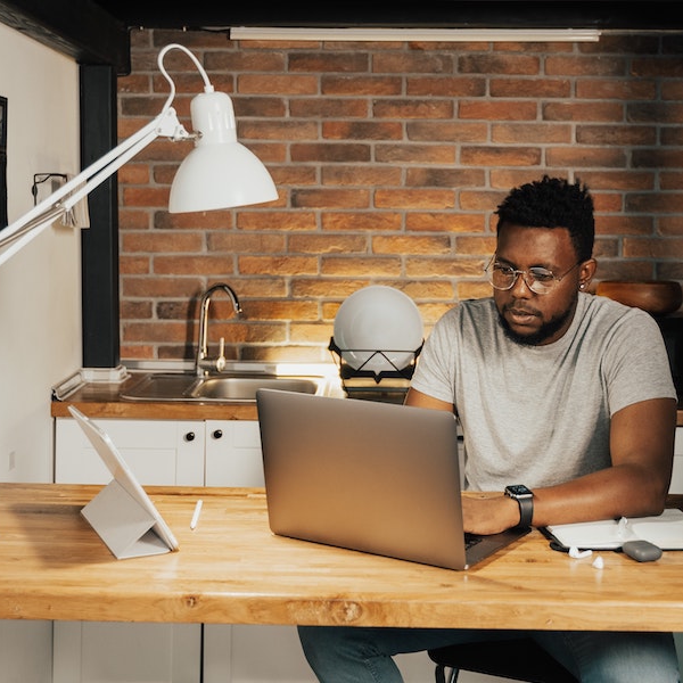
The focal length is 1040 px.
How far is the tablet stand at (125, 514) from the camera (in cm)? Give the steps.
Opposite edges: (110, 481), (167, 553)
True span ≈ 15.7 cm
Span in the image = √((167 − 110)² + (553 − 481)²) = 92 px
Distance from the camera = focal length × true span ÷ span in the image = 1040 × 15.7 ÷ 92 = 177.5 cm
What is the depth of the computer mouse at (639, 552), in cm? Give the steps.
Opposite edges: (623, 544), (660, 558)
True span ≈ 6.6 cm
Span in the image = √((660 − 623)² + (558 − 544)²) = 40 px
Distance from the camera = focal length × true span ÷ span in the image = 1040 × 6.6 ÷ 40 = 171.6 cm
